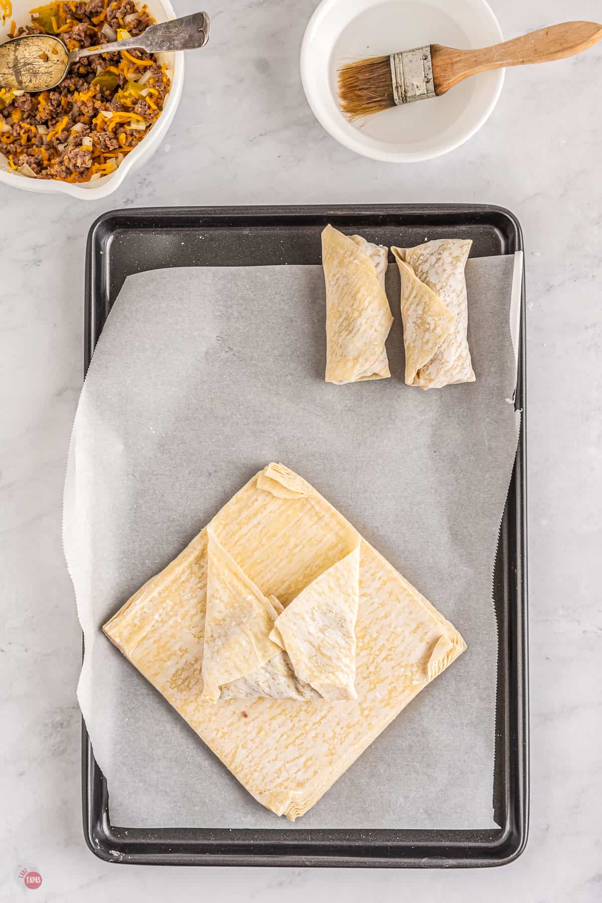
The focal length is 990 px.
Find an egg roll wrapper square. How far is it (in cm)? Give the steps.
Pixel: (290, 565)
Opposite edges: (200, 533), (393, 763)
Size in pixels = sqrt((393 - 200)^2 + (763 - 533)^2) = 300 px
Physical size ≈ 19.3 cm
Depth = focal length * physical size / size in pixels = 990 * 19.3 / 300 = 63.7 cm
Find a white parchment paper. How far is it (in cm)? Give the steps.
Pixel: (357, 451)
Opposite edges: (249, 270), (335, 825)
Size in pixels = sqrt((335 - 249)^2 + (825 - 270)^2) = 562 px
Physical size ≈ 36.8 cm
Depth = focal length * physical size / size in pixels = 990 * 36.8 / 562 = 64.8 cm
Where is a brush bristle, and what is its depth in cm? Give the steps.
Pixel: (365, 87)
Opposite edges: (346, 116), (386, 57)
Size in pixels = sqrt((386 - 346)^2 + (116 - 57)^2) = 71 px
Physical size ≈ 4.7 cm
Depth = focal length * physical size / size in pixels = 990 * 4.7 / 71 = 65.5 cm
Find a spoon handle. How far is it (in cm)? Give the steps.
Pixel: (159, 38)
Opposite edges: (68, 58), (209, 25)
Size in pixels = sqrt((209 - 68)^2 + (58 - 25)^2) = 145 px
Physical size ≈ 9.1 cm
Depth = focal length * physical size / size in pixels = 990 * 9.1 / 145 = 62.1 cm
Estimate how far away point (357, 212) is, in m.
0.652
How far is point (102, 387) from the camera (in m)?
0.643
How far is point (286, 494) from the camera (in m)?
0.636
